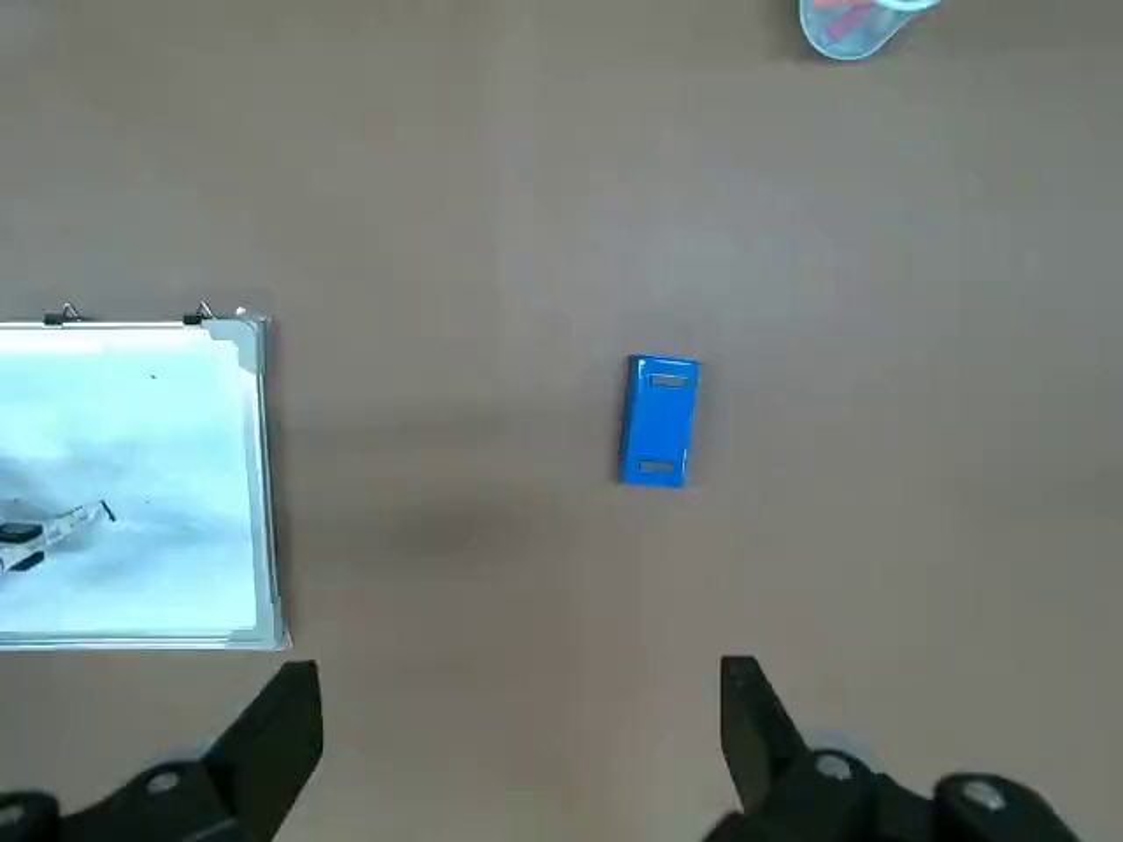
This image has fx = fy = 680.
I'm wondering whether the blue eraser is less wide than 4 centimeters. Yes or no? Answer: No.
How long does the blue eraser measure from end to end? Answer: 10.7 centimeters.
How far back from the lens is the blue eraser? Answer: 55.6 centimeters.
